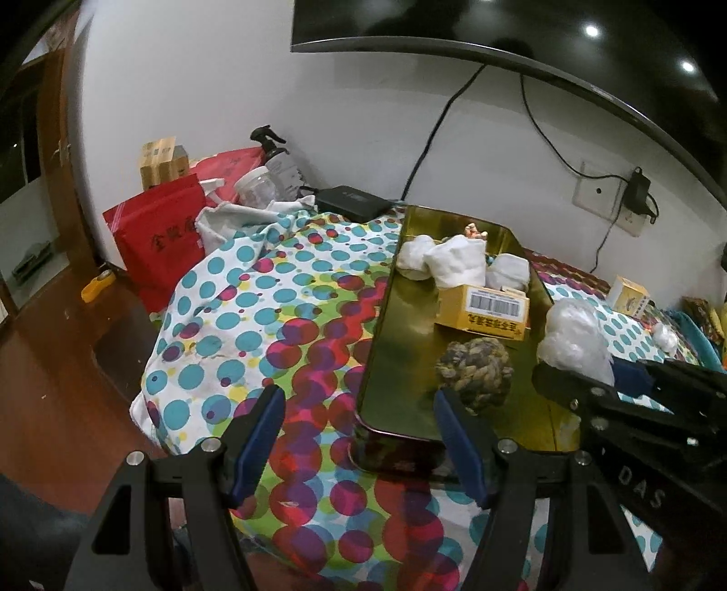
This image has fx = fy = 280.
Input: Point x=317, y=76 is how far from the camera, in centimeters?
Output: That's 38.8 centimeters.
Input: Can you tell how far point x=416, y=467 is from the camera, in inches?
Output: 5.3 inches.
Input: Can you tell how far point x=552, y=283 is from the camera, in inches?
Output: 13.9 inches or so.
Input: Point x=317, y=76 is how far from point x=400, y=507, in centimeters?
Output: Roughly 63.1 centimeters in a straight line.
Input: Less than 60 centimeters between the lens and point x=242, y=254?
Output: yes
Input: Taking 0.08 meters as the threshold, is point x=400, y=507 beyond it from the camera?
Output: yes
